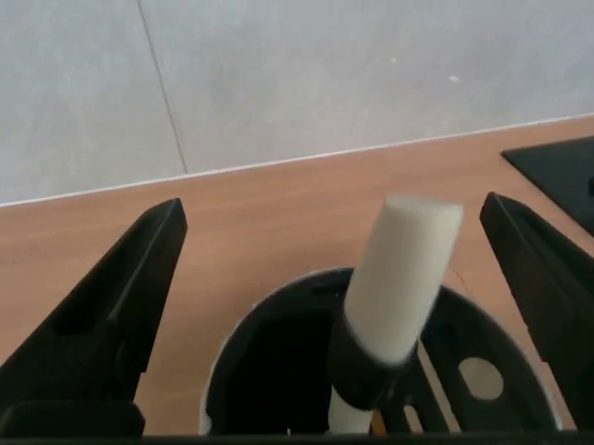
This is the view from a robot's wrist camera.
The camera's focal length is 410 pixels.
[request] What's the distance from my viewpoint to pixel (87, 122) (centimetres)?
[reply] 58.5
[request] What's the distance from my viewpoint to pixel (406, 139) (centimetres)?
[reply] 71.6
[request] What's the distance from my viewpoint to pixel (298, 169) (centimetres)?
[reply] 63.9
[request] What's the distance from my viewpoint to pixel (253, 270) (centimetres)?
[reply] 47.4
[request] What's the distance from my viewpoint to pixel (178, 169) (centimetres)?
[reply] 66.2
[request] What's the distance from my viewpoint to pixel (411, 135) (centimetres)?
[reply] 71.6
